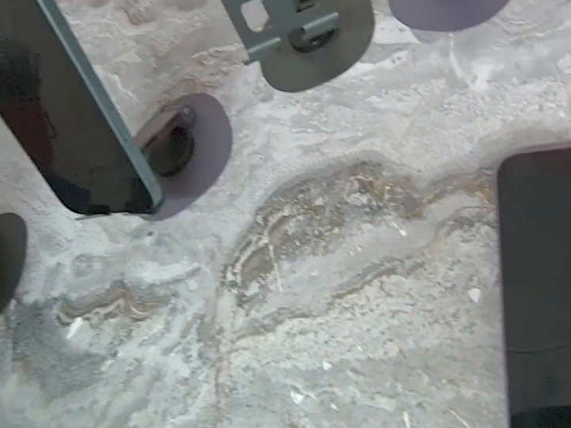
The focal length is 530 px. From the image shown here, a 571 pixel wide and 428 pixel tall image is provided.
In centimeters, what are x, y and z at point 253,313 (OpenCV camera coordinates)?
(-1.5, 4.8, 29.0)

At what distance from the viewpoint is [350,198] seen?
11.25 inches

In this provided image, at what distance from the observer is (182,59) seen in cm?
40.4

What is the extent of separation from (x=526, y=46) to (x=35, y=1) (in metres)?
0.241

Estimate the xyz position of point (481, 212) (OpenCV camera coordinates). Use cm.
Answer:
(9.6, -0.1, 24.6)

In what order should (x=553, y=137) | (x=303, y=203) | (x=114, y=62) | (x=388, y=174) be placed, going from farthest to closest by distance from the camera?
(x=114, y=62)
(x=303, y=203)
(x=388, y=174)
(x=553, y=137)

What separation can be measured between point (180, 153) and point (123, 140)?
71 mm

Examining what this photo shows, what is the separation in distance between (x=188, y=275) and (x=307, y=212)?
0.079 metres

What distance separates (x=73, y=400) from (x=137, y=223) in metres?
0.100

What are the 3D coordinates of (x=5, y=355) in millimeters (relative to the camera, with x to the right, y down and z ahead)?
(-171, 81, 372)

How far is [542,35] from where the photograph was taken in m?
0.263

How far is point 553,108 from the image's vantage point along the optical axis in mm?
246

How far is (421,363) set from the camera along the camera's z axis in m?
0.236

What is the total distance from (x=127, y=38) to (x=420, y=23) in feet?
0.829

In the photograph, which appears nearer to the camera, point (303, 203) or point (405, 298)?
point (405, 298)

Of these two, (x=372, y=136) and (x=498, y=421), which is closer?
(x=498, y=421)

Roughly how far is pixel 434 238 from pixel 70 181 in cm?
20.5

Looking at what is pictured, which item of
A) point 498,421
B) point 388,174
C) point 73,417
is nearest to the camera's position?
point 498,421

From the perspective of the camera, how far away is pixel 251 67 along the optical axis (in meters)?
0.365

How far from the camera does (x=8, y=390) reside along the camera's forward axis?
35.8 centimetres

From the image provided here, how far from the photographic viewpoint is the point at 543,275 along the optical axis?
0.700 feet

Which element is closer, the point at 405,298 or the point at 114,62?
the point at 405,298

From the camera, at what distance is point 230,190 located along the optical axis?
0.331m
